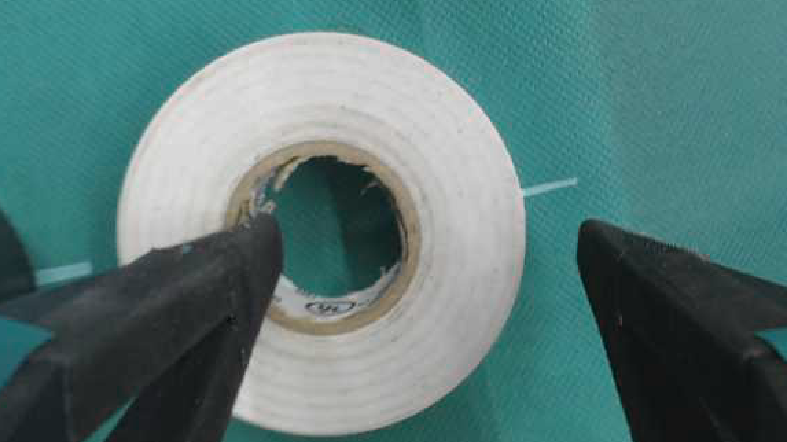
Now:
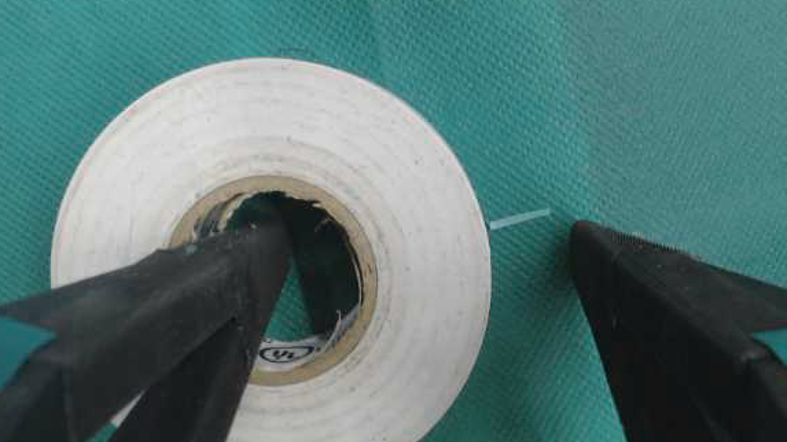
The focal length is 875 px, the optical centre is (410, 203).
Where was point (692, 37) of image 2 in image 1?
[712, 22]
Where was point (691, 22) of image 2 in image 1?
[711, 8]
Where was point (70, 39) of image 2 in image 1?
[133, 10]
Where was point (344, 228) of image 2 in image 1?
[390, 191]
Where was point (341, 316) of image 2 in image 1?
[384, 272]
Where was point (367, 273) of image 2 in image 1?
[411, 233]
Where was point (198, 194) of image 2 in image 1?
[257, 157]
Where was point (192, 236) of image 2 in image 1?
[251, 196]
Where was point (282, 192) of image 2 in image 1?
[334, 157]
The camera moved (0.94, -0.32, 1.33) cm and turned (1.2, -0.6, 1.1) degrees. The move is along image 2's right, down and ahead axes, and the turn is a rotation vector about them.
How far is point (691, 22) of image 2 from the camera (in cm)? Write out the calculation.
Match in image 1: (711, 8)
Lens distortion: small
Corrected for the turn = (711, 8) rotated by (-1.2, 0.6, -1.1) degrees = (716, 21)
Parallax in x = 716 - 691 = 25 px
Pixels from centre = 716 - 410 = 306 px
Depth = (focal length * move right - pixels from centre * move ahead) / parallax = (875 * 0.94 - 306 * 1.33) / 25 = (822.5 - 406.98) / 25 = 415.52 / 25 = 16.6 cm
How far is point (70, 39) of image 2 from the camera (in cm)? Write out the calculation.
Match in image 1: (133, 10)
Lens distortion: small
Corrected for the turn = (133, 10) rotated by (-1.2, 0.6, -1.1) degrees = (141, 35)
Parallax in x = 141 - 70 = 71 px
Pixels from centre = 141 - 410 = -269 px
Depth = (focal length * move right - pixels from centre * move ahead) / parallax = (875 * 0.94 - (-269) * 1.33) / 71 = (822.5 - (-357.77)) / 71 = 1180.27 / 71 = 16.6 cm
